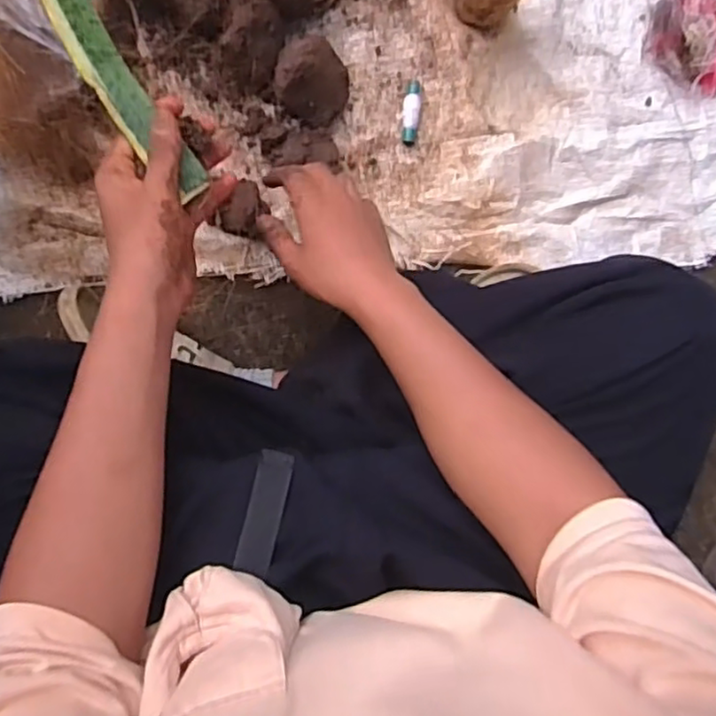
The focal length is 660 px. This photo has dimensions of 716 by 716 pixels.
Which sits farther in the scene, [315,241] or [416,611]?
[315,241]

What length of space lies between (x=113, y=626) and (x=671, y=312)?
42.0 cm

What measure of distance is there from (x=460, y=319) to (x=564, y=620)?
0.844 ft

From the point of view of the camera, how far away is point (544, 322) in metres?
0.514

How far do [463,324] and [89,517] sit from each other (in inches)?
12.32

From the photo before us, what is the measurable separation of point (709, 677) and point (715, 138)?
2.045 feet

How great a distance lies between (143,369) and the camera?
431mm

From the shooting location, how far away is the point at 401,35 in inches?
26.32

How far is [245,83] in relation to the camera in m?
0.638

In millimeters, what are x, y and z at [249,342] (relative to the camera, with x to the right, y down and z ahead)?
(-111, -16, 681)

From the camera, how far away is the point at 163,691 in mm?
360

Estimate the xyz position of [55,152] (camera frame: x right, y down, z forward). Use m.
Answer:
(-0.278, -0.188, 0.613)

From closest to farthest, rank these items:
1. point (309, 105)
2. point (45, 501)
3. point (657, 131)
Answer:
point (45, 501)
point (309, 105)
point (657, 131)

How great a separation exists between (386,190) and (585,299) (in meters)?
0.262

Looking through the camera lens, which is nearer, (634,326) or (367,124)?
(634,326)

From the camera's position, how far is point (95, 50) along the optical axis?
443 mm

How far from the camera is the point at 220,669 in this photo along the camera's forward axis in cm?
34.6

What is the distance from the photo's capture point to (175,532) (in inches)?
17.52

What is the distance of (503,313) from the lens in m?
0.533

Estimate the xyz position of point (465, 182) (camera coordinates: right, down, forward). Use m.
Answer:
(0.111, -0.181, 0.684)

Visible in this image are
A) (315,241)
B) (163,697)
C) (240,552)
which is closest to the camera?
(163,697)

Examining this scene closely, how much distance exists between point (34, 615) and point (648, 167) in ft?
2.290

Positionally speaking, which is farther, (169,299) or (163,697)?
(169,299)
